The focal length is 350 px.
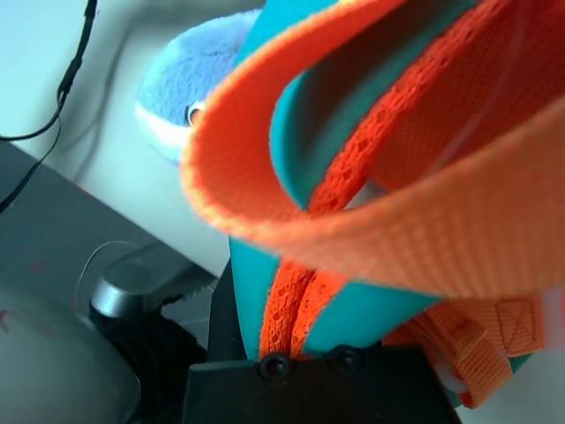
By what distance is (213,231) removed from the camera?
36.3cm

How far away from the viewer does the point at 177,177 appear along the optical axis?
39.5 centimetres

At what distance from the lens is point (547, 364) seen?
235mm
